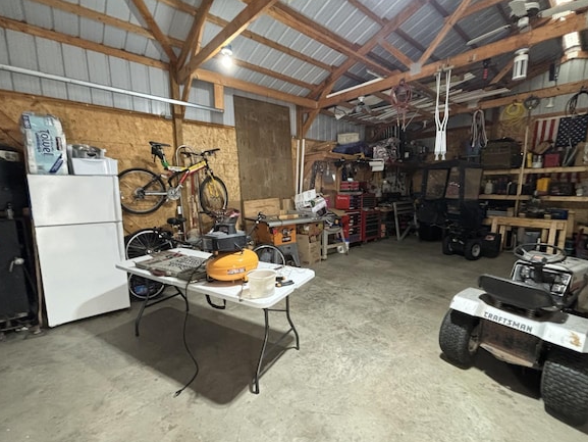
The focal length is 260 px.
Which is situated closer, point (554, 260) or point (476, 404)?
point (476, 404)

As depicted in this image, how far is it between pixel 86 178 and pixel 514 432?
12.7ft

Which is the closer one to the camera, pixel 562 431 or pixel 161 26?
pixel 562 431

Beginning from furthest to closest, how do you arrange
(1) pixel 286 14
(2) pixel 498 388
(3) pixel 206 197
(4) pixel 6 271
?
1. (3) pixel 206 197
2. (1) pixel 286 14
3. (4) pixel 6 271
4. (2) pixel 498 388

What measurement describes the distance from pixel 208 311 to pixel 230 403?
4.55ft

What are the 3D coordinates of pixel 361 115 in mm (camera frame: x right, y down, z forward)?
(1614, -2496, 6277)

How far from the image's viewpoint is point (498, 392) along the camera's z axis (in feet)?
5.54

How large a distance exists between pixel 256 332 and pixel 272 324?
7.5 inches

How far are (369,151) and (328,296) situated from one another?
405cm

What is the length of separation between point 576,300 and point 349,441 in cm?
220

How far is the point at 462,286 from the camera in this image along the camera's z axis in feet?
11.4

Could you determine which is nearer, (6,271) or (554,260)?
(554,260)

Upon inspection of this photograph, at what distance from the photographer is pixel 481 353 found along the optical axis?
2103 mm

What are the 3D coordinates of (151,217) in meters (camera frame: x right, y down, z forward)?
(-2.00, -0.04, 3.72)

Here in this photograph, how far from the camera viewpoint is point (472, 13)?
3729mm

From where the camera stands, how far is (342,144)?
6147mm

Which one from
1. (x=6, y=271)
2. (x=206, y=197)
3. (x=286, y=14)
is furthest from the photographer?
(x=206, y=197)

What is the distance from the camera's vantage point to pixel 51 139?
251 cm

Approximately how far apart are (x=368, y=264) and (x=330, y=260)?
2.24 ft

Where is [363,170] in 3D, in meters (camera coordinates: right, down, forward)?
(1.68, -1.20, 6.32)

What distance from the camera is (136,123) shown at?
11.6 feet

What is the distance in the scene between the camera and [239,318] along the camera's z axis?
9.06 ft

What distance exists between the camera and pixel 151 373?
6.41ft
